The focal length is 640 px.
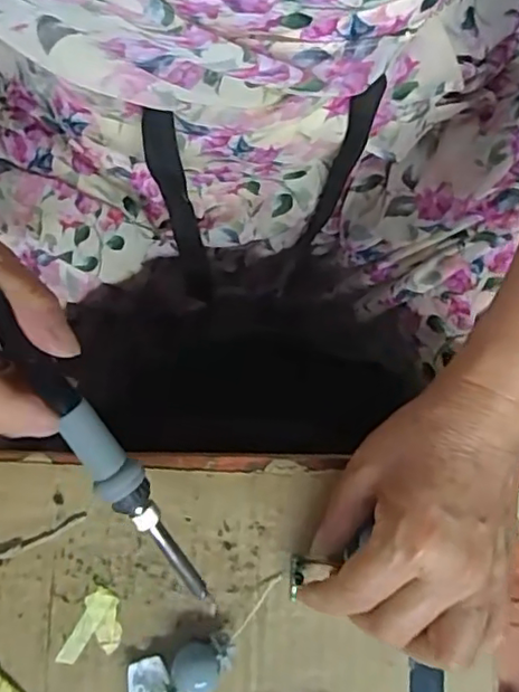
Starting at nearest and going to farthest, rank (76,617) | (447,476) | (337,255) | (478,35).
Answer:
(447,476), (76,617), (478,35), (337,255)

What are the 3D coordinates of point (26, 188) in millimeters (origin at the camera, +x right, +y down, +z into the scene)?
(-154, -105, 407)

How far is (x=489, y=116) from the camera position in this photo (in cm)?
41.0

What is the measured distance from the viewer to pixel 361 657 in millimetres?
355

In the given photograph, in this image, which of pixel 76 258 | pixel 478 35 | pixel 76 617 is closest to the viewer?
pixel 76 617

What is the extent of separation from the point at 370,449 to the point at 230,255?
262mm

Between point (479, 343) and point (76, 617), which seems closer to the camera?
point (479, 343)

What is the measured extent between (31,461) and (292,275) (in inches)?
11.46

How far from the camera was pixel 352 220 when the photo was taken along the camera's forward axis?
1.508 ft

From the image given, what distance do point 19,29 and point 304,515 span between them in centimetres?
27.6

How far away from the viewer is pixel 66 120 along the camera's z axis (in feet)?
1.243

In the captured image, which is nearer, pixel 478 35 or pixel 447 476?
pixel 447 476

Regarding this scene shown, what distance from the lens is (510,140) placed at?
15.93 inches

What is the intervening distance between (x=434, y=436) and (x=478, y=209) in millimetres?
181

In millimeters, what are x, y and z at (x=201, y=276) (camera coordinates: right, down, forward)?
(-45, -54, 488)

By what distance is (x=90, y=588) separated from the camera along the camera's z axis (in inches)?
13.72

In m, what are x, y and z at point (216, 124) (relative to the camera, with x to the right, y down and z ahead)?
(-0.024, -0.122, 0.343)

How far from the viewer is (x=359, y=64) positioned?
0.292m

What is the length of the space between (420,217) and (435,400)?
0.519 ft

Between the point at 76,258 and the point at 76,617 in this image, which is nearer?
the point at 76,617

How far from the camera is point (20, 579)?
345 millimetres

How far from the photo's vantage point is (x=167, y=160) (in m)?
0.356

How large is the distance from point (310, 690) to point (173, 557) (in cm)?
11.7
